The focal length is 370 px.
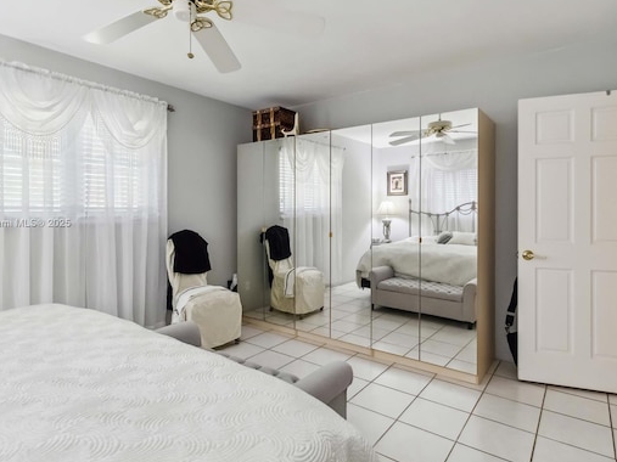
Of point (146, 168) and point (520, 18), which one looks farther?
point (146, 168)

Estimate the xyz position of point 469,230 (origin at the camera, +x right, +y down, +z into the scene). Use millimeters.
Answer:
(1226, -7, 2818)

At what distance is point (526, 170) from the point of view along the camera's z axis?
2765 millimetres

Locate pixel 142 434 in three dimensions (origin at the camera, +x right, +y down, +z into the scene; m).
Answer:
(-0.45, 0.56, 1.01)

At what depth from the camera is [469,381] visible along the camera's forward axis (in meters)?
2.80

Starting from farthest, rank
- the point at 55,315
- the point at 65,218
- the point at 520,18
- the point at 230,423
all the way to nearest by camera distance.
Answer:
the point at 65,218
the point at 520,18
the point at 55,315
the point at 230,423

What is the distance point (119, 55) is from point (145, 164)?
0.94 m

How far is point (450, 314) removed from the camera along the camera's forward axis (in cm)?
293

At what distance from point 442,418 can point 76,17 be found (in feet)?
11.5

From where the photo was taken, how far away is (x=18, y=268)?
267 centimetres

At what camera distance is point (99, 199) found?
10.3 ft

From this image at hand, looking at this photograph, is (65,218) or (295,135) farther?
(295,135)

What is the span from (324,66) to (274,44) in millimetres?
584

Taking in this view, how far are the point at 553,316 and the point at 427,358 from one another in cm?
96

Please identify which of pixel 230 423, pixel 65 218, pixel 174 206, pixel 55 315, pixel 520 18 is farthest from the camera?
pixel 174 206

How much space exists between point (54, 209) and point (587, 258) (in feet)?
13.1

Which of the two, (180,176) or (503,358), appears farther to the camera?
(180,176)

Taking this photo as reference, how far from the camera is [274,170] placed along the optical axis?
397 centimetres

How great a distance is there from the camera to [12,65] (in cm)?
259

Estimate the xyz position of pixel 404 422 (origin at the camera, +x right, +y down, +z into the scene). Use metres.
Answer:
(0.59, 1.18, 2.30)

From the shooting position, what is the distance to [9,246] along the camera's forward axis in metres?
2.66

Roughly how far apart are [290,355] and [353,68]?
2.65 m

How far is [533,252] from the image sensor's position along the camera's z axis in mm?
2770
